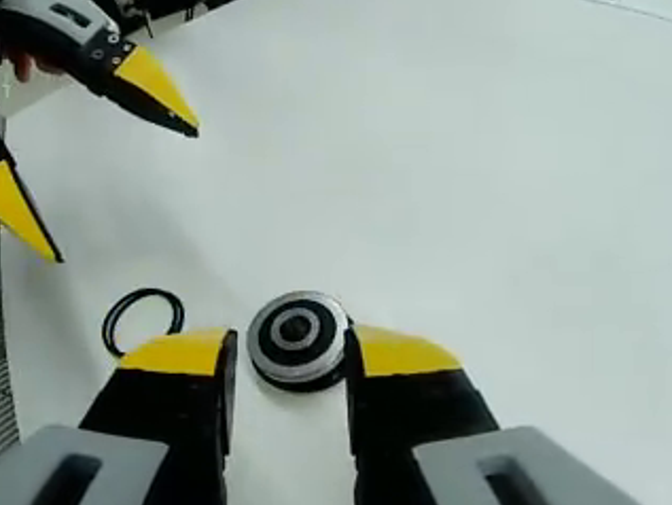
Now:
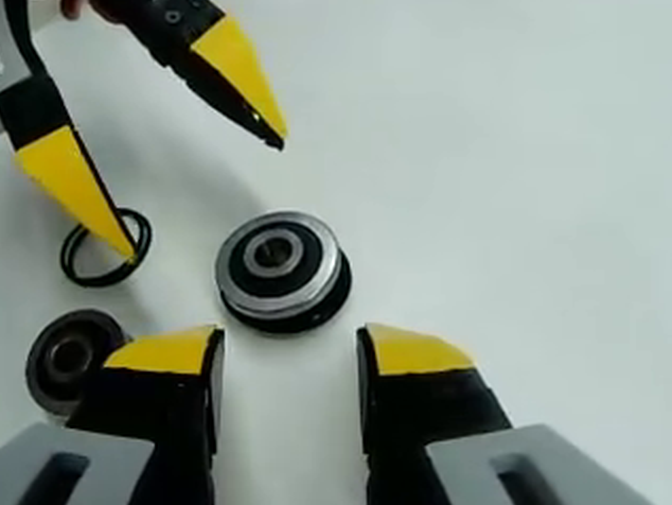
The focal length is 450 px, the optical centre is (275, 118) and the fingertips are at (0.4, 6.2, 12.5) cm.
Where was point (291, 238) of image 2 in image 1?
[309, 316]
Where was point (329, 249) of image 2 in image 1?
[340, 320]
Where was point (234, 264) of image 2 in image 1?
[262, 337]
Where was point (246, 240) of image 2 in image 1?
[272, 318]
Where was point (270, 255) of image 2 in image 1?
[292, 331]
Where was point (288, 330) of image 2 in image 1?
[308, 390]
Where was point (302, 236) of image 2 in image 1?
[318, 313]
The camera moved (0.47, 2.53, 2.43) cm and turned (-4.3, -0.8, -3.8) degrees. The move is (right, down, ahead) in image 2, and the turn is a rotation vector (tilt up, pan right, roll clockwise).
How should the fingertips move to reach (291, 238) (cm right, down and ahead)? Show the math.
Match in image 1: (309, 316)
Lens distortion: too large to triangulate
Estimated depth ~ 14.4 cm
Right of the camera = (x - centre x) * depth / focal length = (291 - 275) * 14.4 / 450 = 0.5 cm
Down from the camera = (y - centre y) * depth / focal length = (238 - 118) * 14.4 / 450 = 3.8 cm
Offset = (right, down, depth) - fingertips = (0.5, 3.8, 14.4) - (0.4, 6.2, 12.5) = (0.1, -2.4, 1.9) cm
Between the fingers? no
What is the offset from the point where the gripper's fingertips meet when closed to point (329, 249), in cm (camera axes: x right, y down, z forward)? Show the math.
Match in image 1: (340, 320)
Lens distortion: too large to triangulate
Estimated depth ~ 14.0 cm
Right of the camera = (x - centre x) * depth / focal length = (329 - 275) * 14.0 / 450 = 1.7 cm
Down from the camera = (y - centre y) * depth / focal length = (249 - 118) * 14.0 / 450 = 4.1 cm
Offset = (right, down, depth) - fingertips = (1.7, 4.1, 14.0) - (0.4, 6.2, 12.5) = (1.3, -2.1, 1.5) cm
Between the fingers? no
